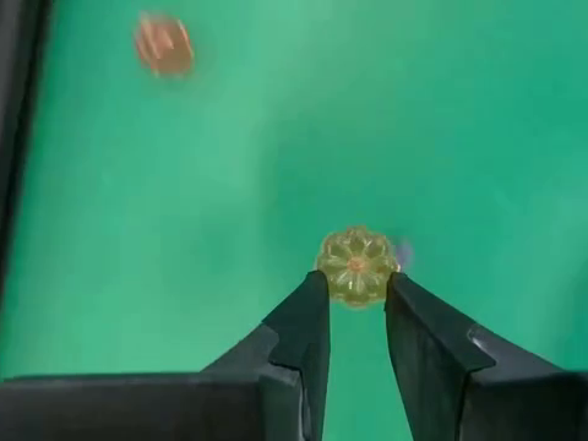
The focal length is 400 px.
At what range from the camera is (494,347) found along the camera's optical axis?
0.063 meters

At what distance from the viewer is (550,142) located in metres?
0.183

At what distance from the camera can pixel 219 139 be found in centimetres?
17.9

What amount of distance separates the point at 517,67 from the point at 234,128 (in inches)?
5.27

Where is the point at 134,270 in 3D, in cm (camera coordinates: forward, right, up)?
(18.6, -7.3, -2.3)

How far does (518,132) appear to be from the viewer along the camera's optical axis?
0.182m

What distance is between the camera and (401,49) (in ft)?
0.574

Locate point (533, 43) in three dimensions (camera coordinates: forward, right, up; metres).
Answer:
(0.176, 0.111, 0.082)

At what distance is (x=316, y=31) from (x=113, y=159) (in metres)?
0.106

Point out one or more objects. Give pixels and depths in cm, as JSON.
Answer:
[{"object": "translucent yellow-orange ribbed pumpkin", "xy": [355, 266], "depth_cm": 10.8}]

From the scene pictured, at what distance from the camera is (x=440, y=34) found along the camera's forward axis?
175 mm

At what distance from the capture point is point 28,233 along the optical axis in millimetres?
184

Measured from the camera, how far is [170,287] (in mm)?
188

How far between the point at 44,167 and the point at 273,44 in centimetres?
11.4

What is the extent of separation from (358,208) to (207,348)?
0.320 ft
